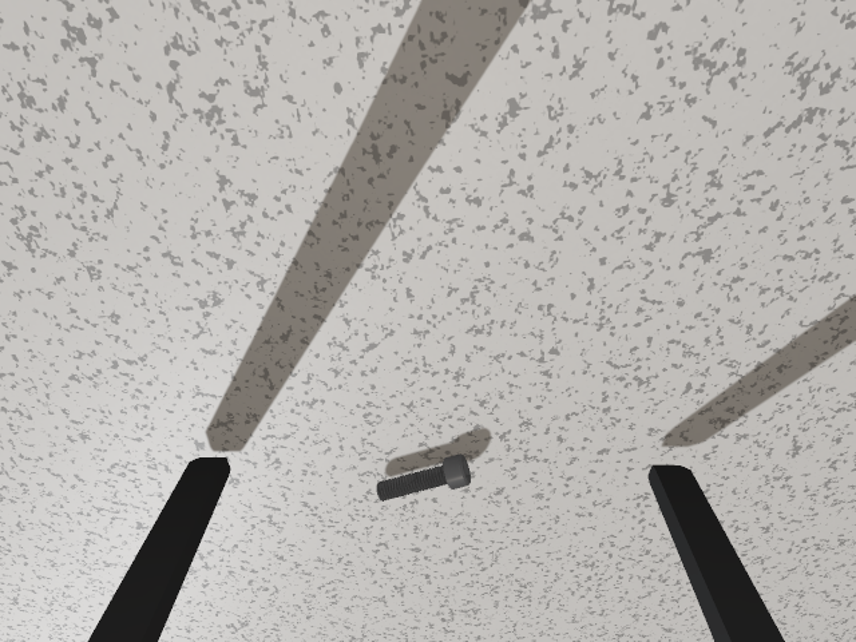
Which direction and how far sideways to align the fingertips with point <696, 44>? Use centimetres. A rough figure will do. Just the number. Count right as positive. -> +3
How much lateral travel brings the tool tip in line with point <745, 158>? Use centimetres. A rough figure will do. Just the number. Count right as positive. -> +4
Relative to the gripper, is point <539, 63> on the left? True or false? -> False
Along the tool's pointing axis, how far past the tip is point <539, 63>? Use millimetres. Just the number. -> 5
